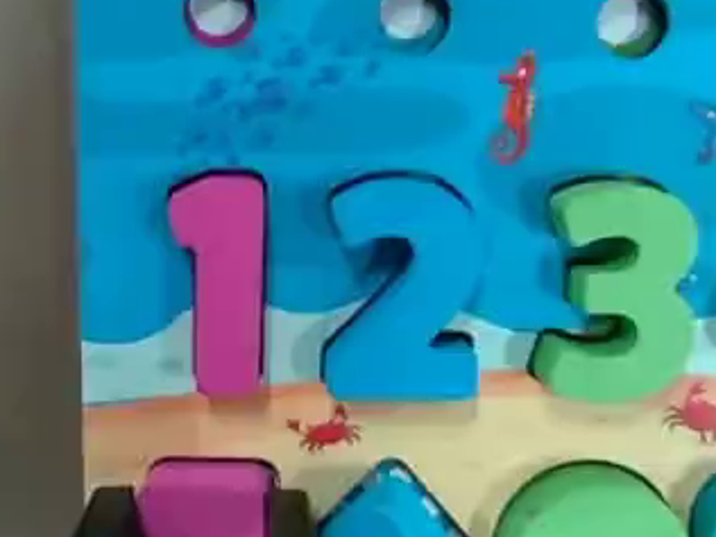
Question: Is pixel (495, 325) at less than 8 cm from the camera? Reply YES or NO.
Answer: NO

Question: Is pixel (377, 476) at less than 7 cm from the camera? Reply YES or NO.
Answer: NO

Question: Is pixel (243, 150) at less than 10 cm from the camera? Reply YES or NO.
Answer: NO

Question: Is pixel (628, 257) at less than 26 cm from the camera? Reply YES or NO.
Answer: YES

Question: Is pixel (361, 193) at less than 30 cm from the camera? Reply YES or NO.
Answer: YES

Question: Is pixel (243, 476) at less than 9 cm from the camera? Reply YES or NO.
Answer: NO

